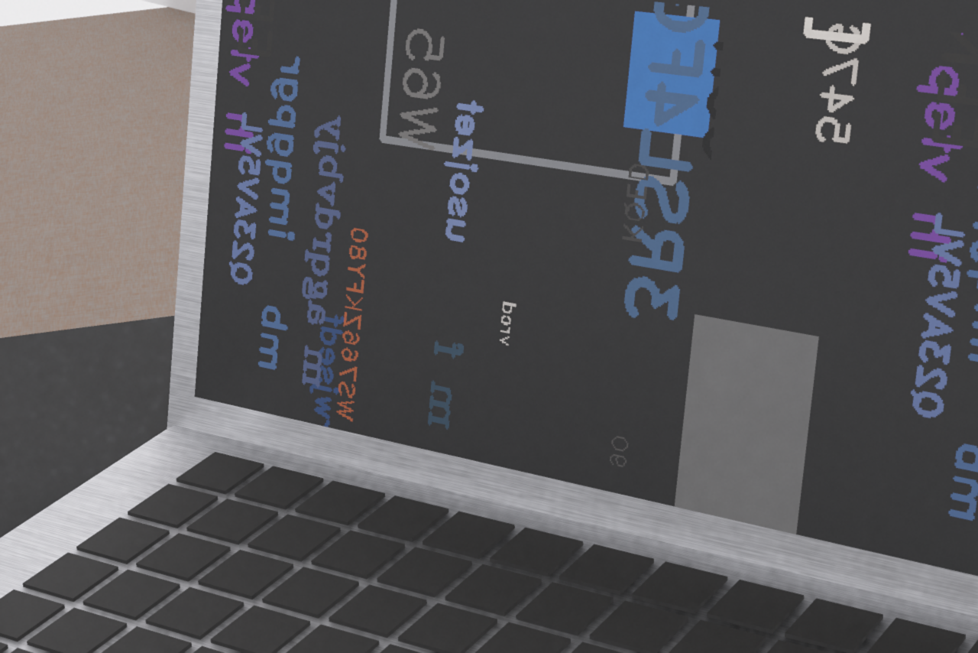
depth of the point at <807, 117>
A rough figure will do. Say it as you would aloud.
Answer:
Fifty-one centimetres.
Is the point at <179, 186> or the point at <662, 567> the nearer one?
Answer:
The point at <662, 567>.
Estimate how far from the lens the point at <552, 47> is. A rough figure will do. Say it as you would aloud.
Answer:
Fifty-four centimetres.
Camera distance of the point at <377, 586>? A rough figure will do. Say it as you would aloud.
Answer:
Fifty-three centimetres.
